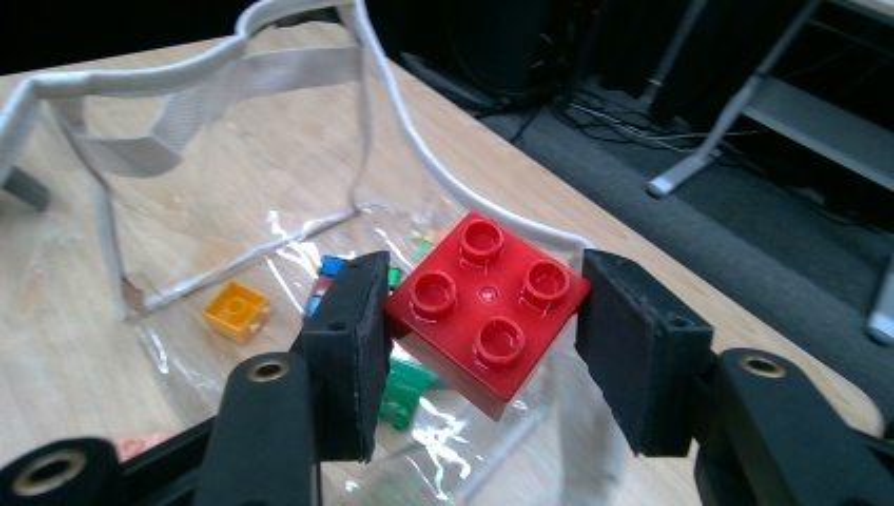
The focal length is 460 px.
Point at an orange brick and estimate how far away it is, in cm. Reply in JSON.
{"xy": [235, 308], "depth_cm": 32.2}
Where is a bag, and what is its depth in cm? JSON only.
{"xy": [135, 159], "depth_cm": 20.2}
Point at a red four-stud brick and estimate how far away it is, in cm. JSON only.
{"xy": [486, 306], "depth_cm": 8.9}
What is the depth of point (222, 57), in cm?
20.4
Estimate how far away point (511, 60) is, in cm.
163.6
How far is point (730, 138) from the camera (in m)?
1.861
